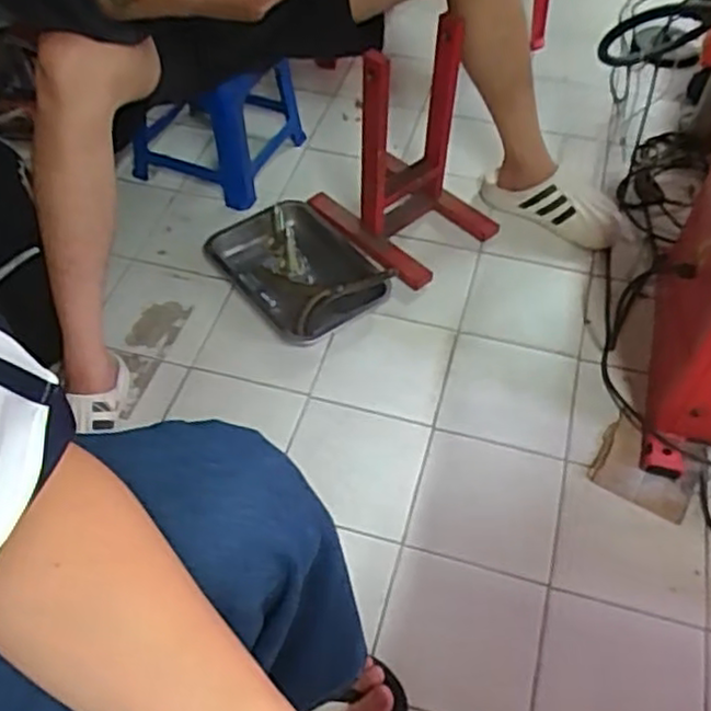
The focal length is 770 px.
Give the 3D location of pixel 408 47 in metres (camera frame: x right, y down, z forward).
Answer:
(0.109, -0.641, 1.609)

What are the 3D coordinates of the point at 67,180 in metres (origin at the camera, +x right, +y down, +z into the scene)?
(-0.339, -0.206, 0.901)

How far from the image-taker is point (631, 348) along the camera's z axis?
1.23 meters

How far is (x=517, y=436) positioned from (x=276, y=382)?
36.8 centimetres

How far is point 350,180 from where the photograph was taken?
1438mm

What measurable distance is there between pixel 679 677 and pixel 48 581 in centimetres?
82.5

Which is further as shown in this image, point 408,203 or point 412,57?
point 412,57

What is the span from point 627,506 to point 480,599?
0.25 meters

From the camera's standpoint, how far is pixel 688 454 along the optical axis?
1.11 meters

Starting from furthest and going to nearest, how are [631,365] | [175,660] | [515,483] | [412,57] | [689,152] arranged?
[412,57] → [689,152] → [631,365] → [515,483] → [175,660]

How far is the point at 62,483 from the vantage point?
0.39 meters

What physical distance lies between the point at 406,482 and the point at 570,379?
12.28 inches

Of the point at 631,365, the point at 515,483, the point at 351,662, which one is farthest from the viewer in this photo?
the point at 631,365

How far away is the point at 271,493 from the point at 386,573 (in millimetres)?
573

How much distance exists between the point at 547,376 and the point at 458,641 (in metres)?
0.43

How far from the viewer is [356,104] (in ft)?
4.90

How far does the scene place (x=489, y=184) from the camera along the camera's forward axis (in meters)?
1.38

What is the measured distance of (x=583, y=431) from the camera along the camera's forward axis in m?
1.14

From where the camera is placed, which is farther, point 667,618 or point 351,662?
point 667,618

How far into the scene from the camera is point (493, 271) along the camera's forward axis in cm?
131.3

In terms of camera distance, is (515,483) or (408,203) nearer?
(515,483)

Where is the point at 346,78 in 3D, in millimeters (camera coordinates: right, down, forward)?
(-17, -537, 1497)

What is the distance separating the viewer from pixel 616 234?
1362 millimetres
